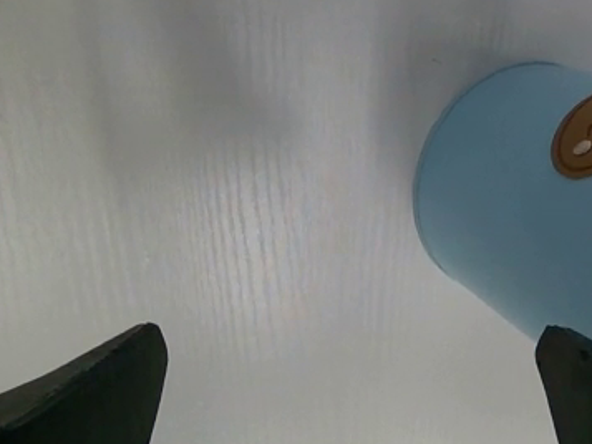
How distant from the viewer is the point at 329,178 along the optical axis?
25.8 cm

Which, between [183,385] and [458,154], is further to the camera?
[183,385]

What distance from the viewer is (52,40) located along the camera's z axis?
21.8 centimetres

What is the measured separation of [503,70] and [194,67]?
0.407 feet

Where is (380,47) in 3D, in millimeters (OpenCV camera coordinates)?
(32, -66, 247)

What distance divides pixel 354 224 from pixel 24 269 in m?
0.124

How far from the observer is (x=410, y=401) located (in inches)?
12.04

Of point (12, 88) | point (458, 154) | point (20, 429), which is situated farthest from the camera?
point (458, 154)

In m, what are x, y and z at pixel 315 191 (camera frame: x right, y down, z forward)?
(0.008, -0.012, 0.258)

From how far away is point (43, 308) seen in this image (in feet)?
0.800

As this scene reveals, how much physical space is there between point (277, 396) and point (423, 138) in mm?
128

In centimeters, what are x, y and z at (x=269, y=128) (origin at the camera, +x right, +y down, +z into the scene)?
(-0.9, -3.4, 24.5)

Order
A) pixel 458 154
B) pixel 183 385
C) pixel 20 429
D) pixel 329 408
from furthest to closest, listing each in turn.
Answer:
pixel 329 408
pixel 183 385
pixel 458 154
pixel 20 429

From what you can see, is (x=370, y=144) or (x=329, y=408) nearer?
(x=370, y=144)

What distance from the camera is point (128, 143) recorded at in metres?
0.234

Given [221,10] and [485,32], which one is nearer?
[221,10]

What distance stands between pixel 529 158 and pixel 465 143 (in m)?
0.038

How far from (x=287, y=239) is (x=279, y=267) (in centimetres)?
1.2

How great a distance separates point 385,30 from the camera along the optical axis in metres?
0.245

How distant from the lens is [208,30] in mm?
229

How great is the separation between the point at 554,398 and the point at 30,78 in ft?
0.607

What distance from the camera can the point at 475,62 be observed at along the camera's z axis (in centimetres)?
25.9

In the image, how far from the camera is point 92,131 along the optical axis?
22.9cm
